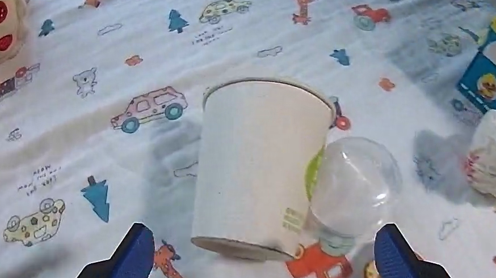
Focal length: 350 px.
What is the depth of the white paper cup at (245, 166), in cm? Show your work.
Real size: about 5.4 cm
Edges: (198, 162), (305, 172)
Apparent size = sqrt((305 - 198)^2 + (172 - 162)^2) = 107 px
Distance = focal length * real size / apparent size = 350 * 5.4 / 107 = 17.7 cm
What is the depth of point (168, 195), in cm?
20.6
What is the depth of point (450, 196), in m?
0.222
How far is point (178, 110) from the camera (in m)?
0.238
